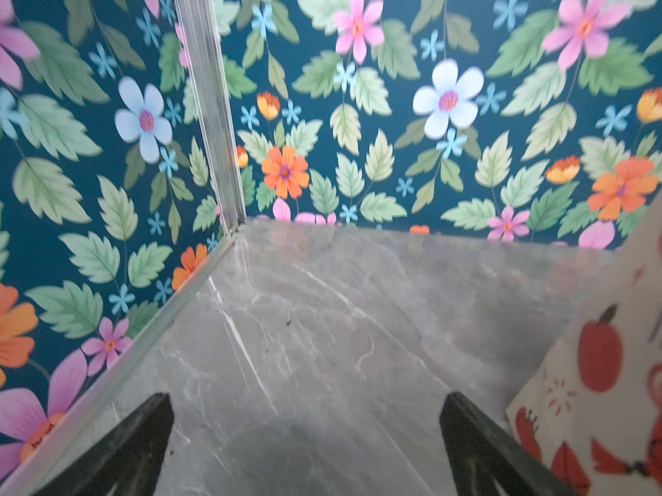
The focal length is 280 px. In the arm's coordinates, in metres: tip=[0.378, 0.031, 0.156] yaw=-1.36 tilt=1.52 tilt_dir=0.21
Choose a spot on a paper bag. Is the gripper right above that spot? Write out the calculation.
Paper bag: pixel (615, 414)
Spot straight below the gripper: below the image
Gap right in the image ~ 0.137 m
Gap up in the image ~ 0.016 m
Image right, in the arm's axes = (cos(yaw), sin(yaw)) = (cos(-1.36), sin(-1.36)) = (0.209, -0.978)
Image up, in the arm's axes = (-sin(yaw), cos(yaw)) = (0.978, 0.209)
Move = gap right * image right + gap up * image up = 0.137 * (0.209, -0.978) + 0.016 * (0.978, 0.209) = (0.044, -0.131) m
Goal = tip + move = (0.378, 0.031) + (0.044, -0.131) = (0.422, -0.100) m
Length of the move = sqrt(0.044**2 + (-0.131)**2) = 0.138 m
Lined up (within 0.02 m)? 0.138 >= 0.02, so no
